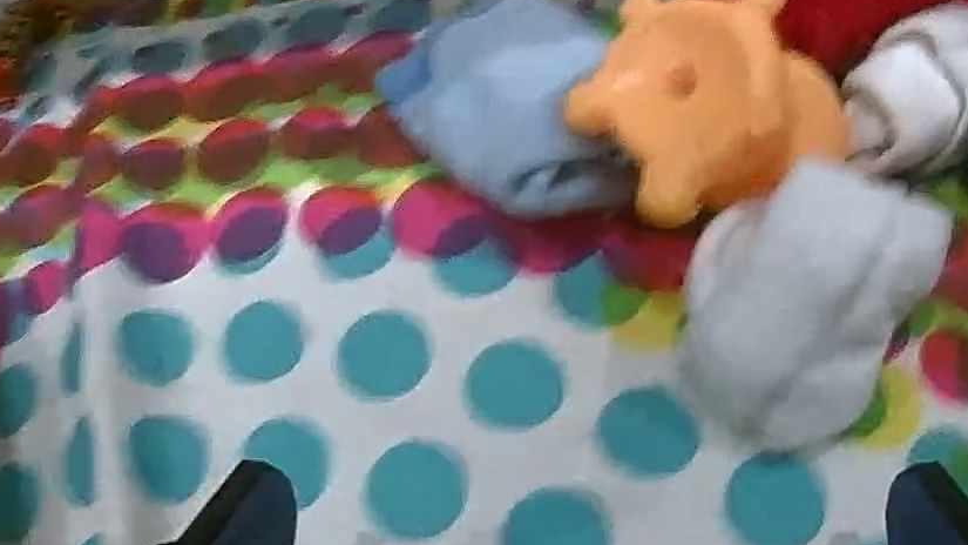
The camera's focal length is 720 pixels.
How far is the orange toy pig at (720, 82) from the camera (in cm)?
16.3
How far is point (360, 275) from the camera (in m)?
0.191
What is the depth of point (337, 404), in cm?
16.9
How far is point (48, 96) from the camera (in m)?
0.236
